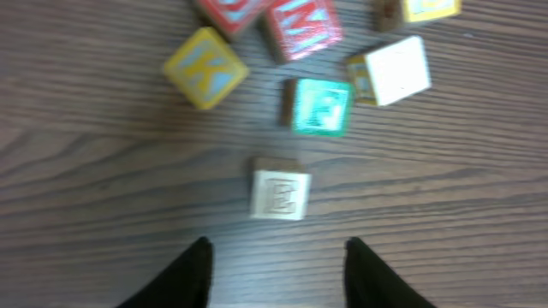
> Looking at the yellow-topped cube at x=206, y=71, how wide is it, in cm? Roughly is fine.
The yellow-topped cube at x=206, y=71 is approximately 3 cm in width.
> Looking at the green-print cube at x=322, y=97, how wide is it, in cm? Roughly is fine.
The green-print cube at x=322, y=97 is approximately 3 cm in width.
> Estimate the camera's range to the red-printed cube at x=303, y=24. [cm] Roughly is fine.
The range from the camera to the red-printed cube at x=303, y=24 is 14 cm.
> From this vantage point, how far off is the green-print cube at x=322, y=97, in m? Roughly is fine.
The green-print cube at x=322, y=97 lies at roughly 0.15 m from the camera.
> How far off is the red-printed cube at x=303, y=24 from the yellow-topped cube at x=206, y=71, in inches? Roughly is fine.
The distance from the yellow-topped cube at x=206, y=71 to the red-printed cube at x=303, y=24 is 2 in.
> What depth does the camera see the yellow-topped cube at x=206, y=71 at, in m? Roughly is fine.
Relative to the camera, the yellow-topped cube at x=206, y=71 sits at a depth of 0.14 m.
